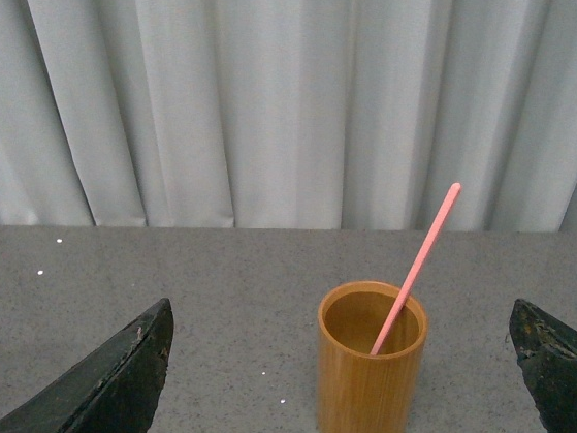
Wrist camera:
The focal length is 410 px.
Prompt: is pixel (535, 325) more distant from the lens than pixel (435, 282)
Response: No

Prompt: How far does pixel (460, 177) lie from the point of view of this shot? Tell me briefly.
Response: Looks like 63.8 centimeters.

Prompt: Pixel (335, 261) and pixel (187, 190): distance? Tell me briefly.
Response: 24.9 centimeters or so.

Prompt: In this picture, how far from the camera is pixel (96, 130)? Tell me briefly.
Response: Maybe 58.0 centimeters.

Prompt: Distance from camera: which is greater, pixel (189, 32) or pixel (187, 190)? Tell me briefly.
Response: Looks like pixel (187, 190).

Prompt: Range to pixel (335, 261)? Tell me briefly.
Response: Roughly 58.2 centimeters from the viewpoint.

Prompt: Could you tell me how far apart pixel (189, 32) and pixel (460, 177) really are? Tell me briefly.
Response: About 44.6 centimeters, straight-line.

